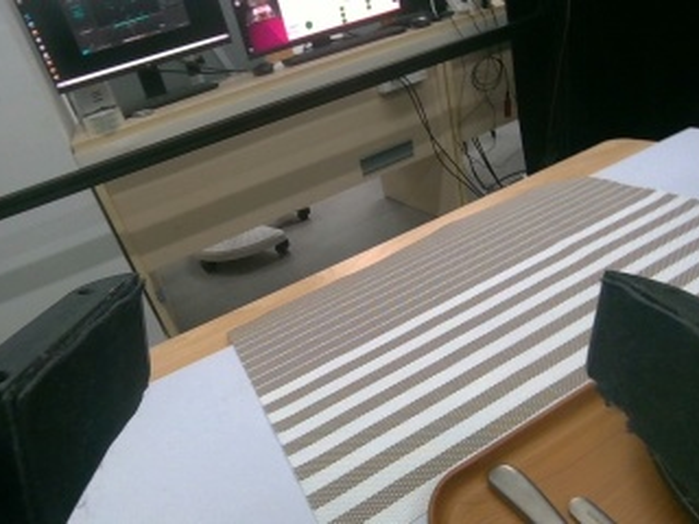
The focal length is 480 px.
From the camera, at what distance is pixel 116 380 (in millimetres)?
78

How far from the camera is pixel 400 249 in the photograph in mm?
558

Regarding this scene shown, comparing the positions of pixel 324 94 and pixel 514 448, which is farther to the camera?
pixel 324 94

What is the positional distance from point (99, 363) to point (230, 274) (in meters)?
1.952

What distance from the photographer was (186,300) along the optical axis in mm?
1847

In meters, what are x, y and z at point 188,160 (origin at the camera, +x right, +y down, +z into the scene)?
(-0.467, -0.294, 1.340)

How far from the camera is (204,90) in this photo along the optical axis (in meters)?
1.520

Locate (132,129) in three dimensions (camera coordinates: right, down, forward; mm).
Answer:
(-579, -352, 1217)

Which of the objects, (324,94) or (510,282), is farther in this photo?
(324,94)

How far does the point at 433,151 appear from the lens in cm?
173.4

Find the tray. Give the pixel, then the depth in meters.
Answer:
(551,450), 0.270 meters

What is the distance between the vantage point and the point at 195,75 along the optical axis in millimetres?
1870

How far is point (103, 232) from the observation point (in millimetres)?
1270

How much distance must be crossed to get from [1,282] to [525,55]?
160.2 cm

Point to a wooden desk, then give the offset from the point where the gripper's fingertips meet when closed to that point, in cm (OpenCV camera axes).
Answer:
(289, 140), offset (-19.1, -38.4, 135.0)

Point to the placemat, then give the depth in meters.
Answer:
[507,295], 0.412 meters

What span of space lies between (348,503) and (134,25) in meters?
1.678

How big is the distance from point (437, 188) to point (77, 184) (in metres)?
1.331

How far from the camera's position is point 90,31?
4.728 feet

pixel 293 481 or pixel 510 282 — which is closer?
pixel 293 481

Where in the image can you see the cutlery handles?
[520, 494]
